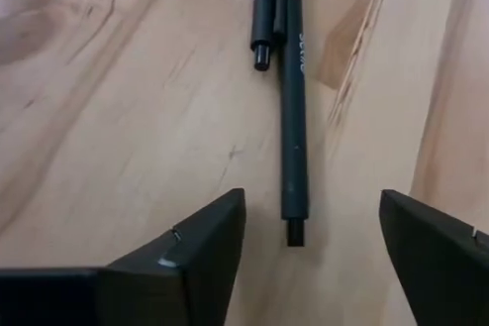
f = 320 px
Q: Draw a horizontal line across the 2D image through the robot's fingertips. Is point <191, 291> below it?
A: Yes.
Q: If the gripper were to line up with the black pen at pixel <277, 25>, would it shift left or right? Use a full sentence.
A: With respect to the fingers, the black pen at pixel <277, 25> is located on the left.
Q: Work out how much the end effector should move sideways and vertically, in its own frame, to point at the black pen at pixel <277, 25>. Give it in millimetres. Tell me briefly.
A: Go 15 millimetres left and 59 millimetres up.
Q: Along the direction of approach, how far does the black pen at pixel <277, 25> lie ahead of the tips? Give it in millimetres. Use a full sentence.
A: Along the tool axis, the black pen at pixel <277, 25> sits beyond the tool tip by 40 millimetres.
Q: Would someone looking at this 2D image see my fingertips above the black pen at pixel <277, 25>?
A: No.
